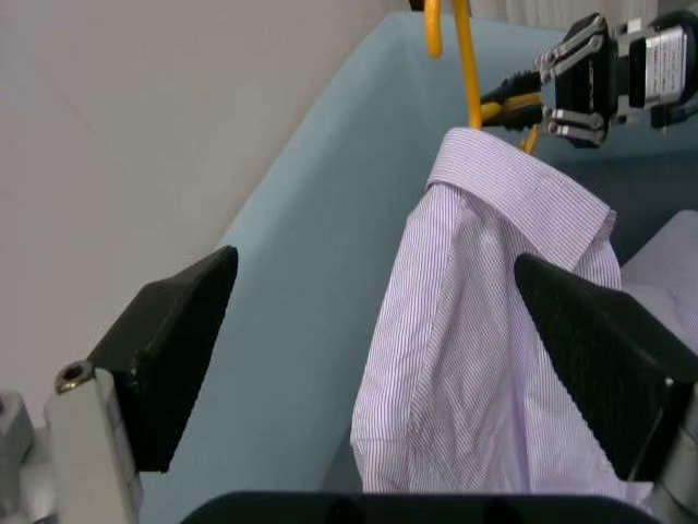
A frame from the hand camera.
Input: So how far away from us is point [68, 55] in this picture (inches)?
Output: 20.1 inches
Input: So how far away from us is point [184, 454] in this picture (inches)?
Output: 22.0 inches
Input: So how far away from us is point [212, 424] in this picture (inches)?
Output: 23.1 inches
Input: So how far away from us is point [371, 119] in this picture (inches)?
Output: 31.0 inches
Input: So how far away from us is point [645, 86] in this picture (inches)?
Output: 12.0 inches
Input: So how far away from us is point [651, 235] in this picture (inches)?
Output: 23.3 inches
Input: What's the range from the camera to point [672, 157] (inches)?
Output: 25.6 inches
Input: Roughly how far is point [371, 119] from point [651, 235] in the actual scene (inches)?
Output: 21.2 inches
